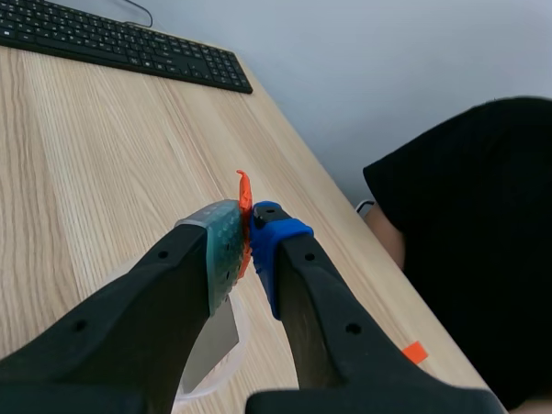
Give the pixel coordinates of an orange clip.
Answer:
(243, 184)

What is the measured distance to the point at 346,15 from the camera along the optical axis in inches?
26.79

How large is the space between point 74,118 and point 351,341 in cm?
43.8

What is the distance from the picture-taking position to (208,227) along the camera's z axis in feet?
0.333

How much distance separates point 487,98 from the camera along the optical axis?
0.719 m

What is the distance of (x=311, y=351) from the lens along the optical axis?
0.072 metres

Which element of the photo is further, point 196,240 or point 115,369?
point 196,240

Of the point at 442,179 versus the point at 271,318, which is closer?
the point at 271,318

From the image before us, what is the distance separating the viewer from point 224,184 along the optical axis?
454 mm

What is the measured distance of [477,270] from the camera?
518mm

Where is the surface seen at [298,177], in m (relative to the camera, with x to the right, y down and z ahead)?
(0.035, -0.045, 0.546)

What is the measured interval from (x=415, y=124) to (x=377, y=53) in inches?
7.00

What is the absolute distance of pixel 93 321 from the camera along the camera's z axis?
0.209 ft

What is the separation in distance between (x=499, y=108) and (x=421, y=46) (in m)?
0.249

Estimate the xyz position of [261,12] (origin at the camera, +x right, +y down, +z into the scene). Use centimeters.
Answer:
(-2.9, -38.3, 70.1)

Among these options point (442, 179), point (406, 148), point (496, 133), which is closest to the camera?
point (496, 133)

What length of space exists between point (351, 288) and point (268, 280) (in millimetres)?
349

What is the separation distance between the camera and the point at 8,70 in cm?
40.9
